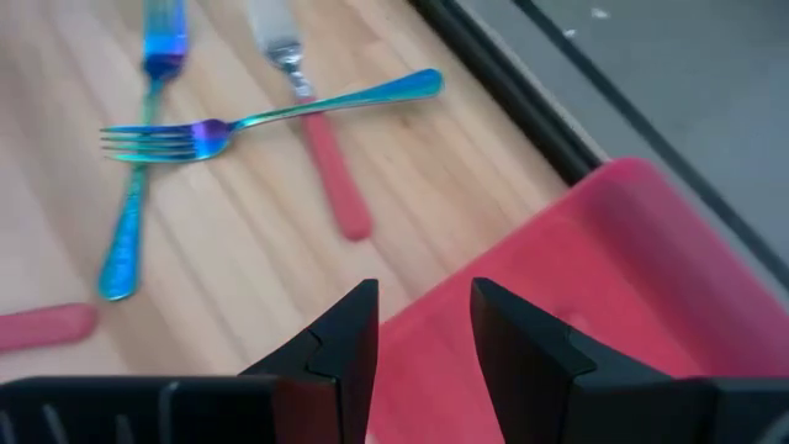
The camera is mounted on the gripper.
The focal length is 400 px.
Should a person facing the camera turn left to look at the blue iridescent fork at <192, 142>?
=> No
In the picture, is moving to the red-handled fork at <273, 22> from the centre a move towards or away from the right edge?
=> Away from
